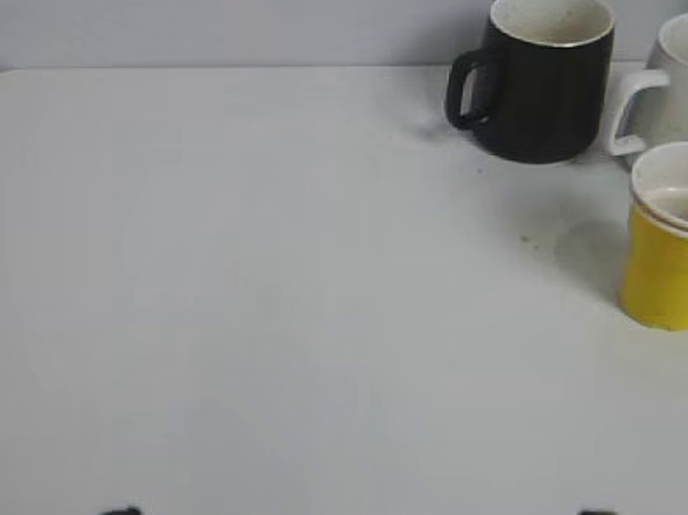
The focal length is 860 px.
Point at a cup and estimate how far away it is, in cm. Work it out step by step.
Pixel: (542, 61)
Endpoints: (456, 61), (605, 84)
Size in pixels = sqrt((605 - 456)^2 + (84 - 61)^2) = 151 px
True size ≈ 10.0 cm
Depth = focal length * true size / size in pixels = 860 * 10.0 / 151 = 57.0 cm
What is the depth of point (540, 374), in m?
0.454
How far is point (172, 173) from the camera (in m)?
0.584
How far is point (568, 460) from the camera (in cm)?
41.5
